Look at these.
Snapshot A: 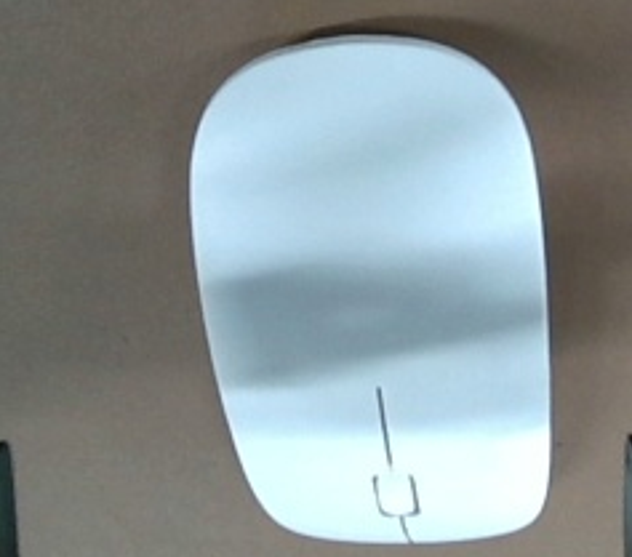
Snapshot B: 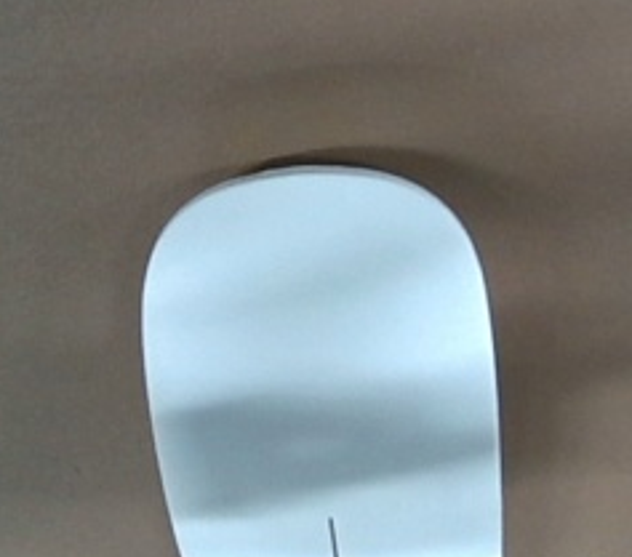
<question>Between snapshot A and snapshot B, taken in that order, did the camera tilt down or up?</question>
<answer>up</answer>
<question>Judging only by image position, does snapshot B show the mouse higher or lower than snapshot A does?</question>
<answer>lower</answer>
